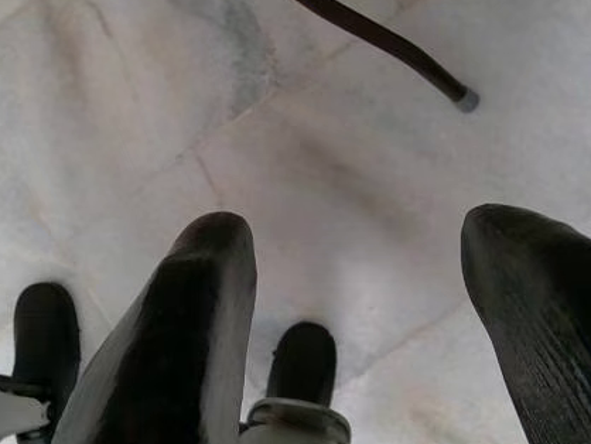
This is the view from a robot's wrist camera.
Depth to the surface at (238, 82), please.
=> The range from the camera to the surface at (238, 82) is 67.7 cm.
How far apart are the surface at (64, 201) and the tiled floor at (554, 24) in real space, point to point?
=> Measured in 3D, the distance from the surface at (64, 201) to the tiled floor at (554, 24) is 61.9 cm.
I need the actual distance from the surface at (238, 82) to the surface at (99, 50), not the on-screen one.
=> A straight line from the surface at (238, 82) to the surface at (99, 50) would be 17.6 cm long.
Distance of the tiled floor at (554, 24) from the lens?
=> Relative to the camera, the tiled floor at (554, 24) sits at a depth of 66.6 cm.
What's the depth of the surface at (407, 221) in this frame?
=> The range from the camera to the surface at (407, 221) is 66.1 cm.
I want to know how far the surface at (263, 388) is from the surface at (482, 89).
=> The actual distance between the surface at (263, 388) and the surface at (482, 89) is close to 42.8 cm.
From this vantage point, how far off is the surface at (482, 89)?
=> The photo places the surface at (482, 89) at a depth of 66.5 cm.
